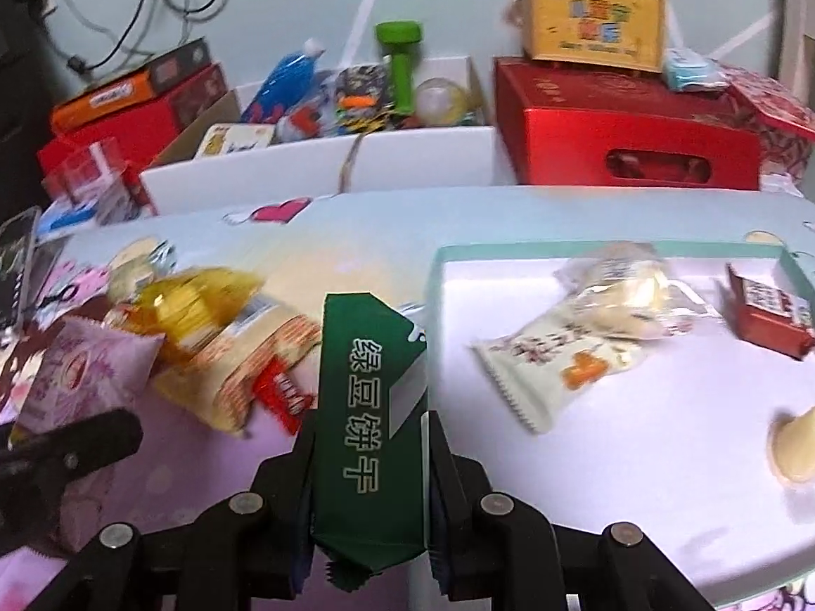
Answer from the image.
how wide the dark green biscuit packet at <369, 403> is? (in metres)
About 0.024 metres

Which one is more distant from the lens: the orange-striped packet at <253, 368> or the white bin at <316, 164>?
The white bin

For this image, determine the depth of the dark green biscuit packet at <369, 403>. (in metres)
About 0.098 metres

